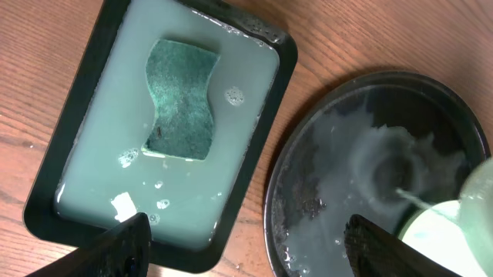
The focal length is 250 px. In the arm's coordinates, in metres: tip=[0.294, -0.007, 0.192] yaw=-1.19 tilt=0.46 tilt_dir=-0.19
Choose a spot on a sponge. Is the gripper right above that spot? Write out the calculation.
Sponge: at (181, 100)
Going straight down, the gripper lands at: (204, 159)
Offset right in the picture ≈ -0.023 m
Offset up in the picture ≈ 0.060 m
Picture right, in the arm's axes = (cos(yaw), sin(yaw)) = (cos(-1.19), sin(-1.19)) = (0.372, -0.928)
Picture up, in the arm's axes = (-sin(yaw), cos(yaw)) = (0.928, 0.372)
Move = offset right × picture right + offset up × picture up = -0.023 × (0.372, -0.928) + 0.060 × (0.928, 0.372) = (0.047, 0.044) m
Goal = tip + move = (0.294, -0.007) + (0.047, 0.044) = (0.341, 0.037) m
Distance to move = √(0.047² + 0.044²) = 0.064 m
Lined up (within 0.02 m)? 0.064 ≥ 0.02, so no
